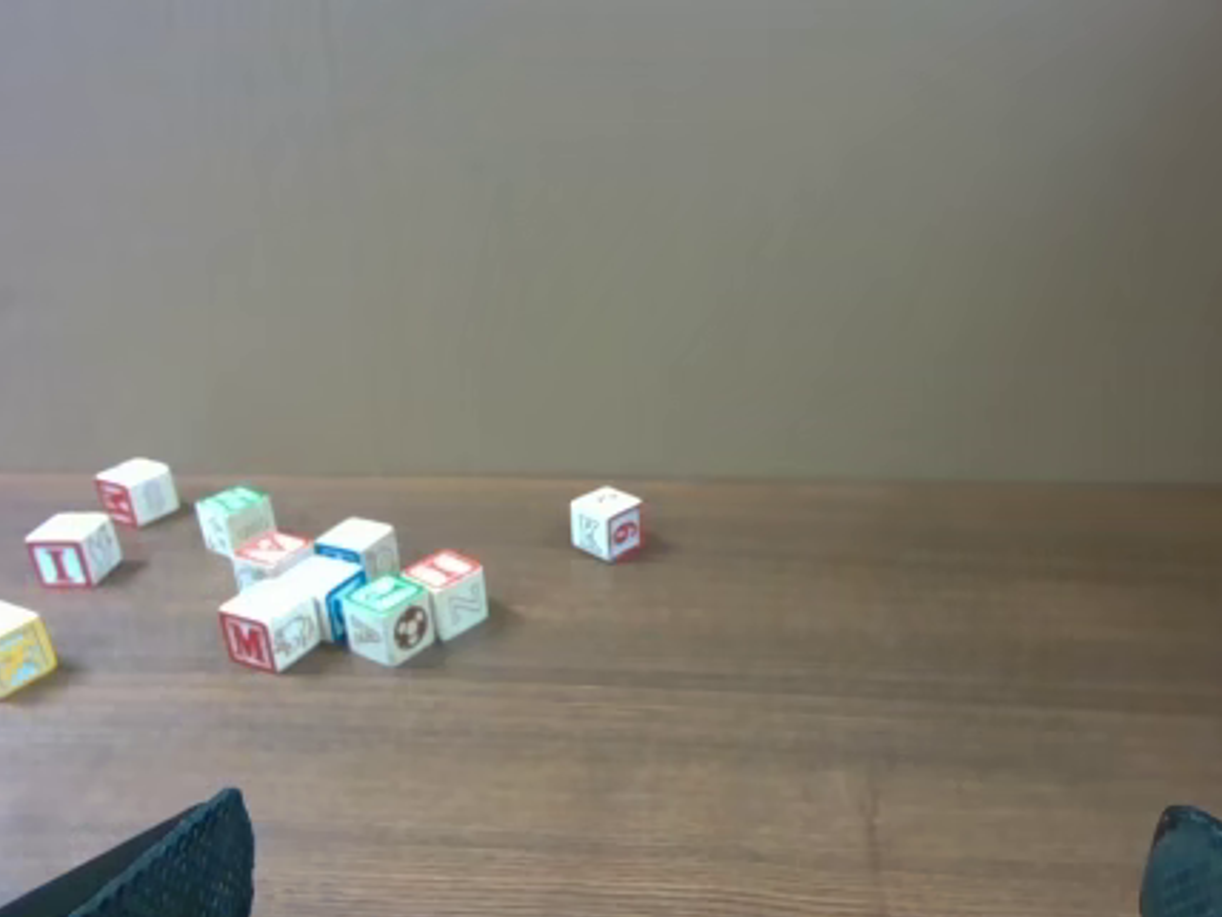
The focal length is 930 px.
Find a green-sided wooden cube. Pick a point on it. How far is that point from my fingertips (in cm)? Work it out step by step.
Where the fingertips would meet: at (697, 851), depth ≈ 9.5 cm
Green-sided wooden cube: at (386, 604), depth ≈ 43.1 cm
Forward = object depth - fingertip depth = 43.1 - 9.5 = 33.6 cm
Right of the fingertips ≈ -14.6 cm
Down from the fingertips ≈ 0.9 cm
Distance = sqrt(forward^2 + right^2 + down^2) = sqrt(33.6^2 + (-14.6)^2 + 0.9^2) = 36.6 cm
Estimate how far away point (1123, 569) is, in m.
0.530
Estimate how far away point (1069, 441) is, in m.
0.633
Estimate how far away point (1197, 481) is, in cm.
64.6
